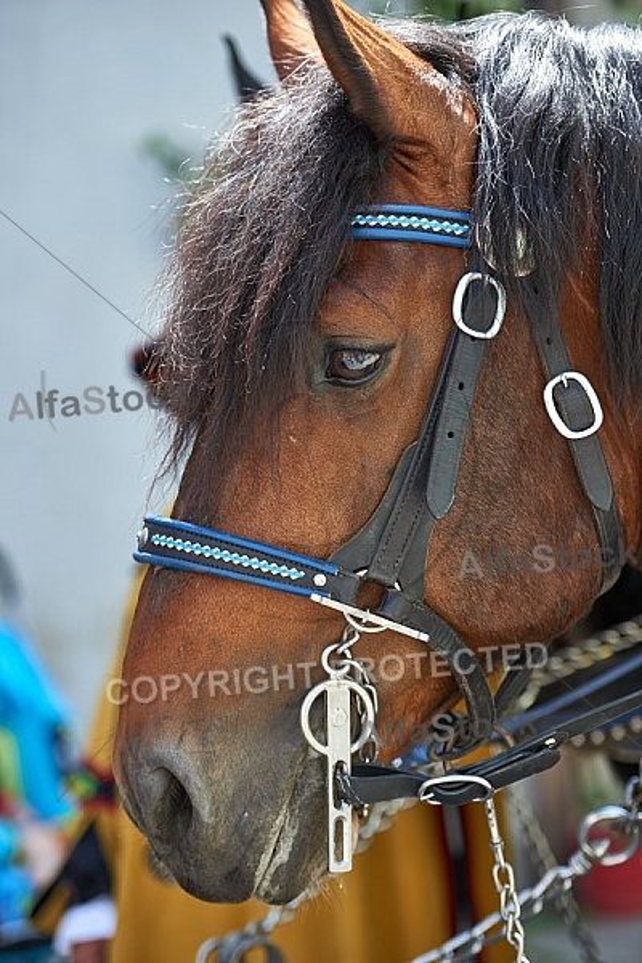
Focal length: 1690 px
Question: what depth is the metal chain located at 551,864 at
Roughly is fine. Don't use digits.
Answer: One hundred seventy-eight centimetres

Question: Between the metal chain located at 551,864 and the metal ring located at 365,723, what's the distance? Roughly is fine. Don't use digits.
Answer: Fifty-six centimetres

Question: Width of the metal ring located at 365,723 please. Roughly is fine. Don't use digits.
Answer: Six centimetres

